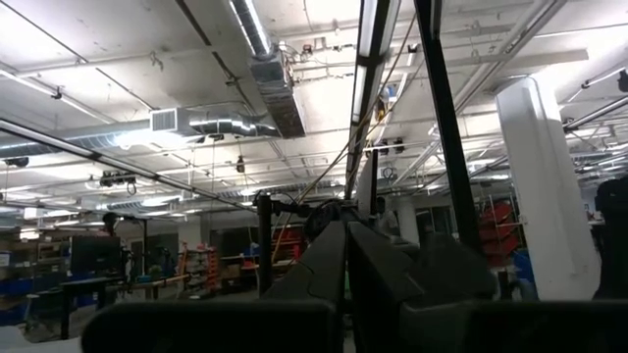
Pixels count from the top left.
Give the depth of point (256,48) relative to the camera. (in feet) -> 8.5
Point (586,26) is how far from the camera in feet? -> 9.9
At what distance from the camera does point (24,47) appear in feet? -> 8.8
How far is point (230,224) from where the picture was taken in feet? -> 17.7
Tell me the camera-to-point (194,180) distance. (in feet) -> 17.7
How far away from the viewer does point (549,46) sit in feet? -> 10.6
